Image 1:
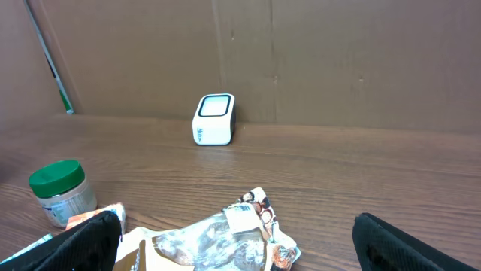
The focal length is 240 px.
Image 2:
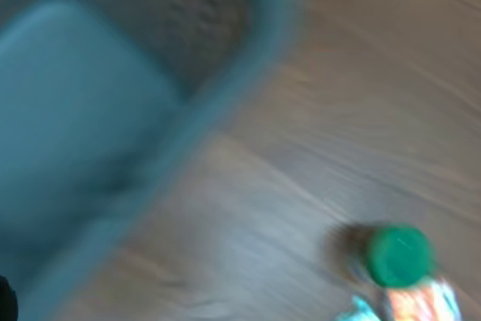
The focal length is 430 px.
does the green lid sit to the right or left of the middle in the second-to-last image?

Left

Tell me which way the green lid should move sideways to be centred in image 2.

Left

